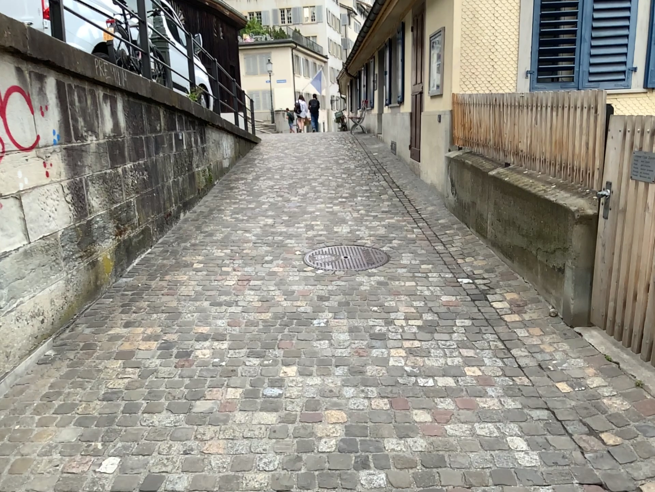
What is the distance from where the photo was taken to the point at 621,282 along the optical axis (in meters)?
2.88

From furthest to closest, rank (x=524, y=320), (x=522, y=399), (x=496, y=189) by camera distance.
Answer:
(x=496, y=189) > (x=524, y=320) > (x=522, y=399)

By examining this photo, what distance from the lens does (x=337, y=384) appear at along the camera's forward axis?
2.69 meters

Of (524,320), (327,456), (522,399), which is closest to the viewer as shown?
(327,456)

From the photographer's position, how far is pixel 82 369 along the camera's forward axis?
286 centimetres

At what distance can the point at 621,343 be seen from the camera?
9.37 ft

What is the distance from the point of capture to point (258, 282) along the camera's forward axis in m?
4.06

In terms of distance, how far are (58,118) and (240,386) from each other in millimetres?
1961

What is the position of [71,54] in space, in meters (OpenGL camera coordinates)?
(-1.55, 1.19, -3.40)

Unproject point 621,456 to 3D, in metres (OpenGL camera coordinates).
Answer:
(1.18, -0.82, -2.15)

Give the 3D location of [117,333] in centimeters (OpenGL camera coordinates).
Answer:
(-122, -52, -327)

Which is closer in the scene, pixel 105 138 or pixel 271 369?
pixel 271 369

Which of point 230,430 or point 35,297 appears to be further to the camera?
point 35,297

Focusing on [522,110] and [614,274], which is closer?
[614,274]

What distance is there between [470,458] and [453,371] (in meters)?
0.68

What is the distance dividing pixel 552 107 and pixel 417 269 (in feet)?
4.95

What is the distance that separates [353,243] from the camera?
4992 mm

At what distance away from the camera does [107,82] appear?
3.97 m

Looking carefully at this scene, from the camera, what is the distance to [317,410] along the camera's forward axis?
8.14 ft

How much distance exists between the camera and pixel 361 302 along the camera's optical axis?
3.66 metres

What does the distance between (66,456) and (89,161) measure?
84.4 inches

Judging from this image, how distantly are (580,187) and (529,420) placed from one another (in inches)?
60.7

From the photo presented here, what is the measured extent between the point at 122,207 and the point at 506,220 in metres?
3.00
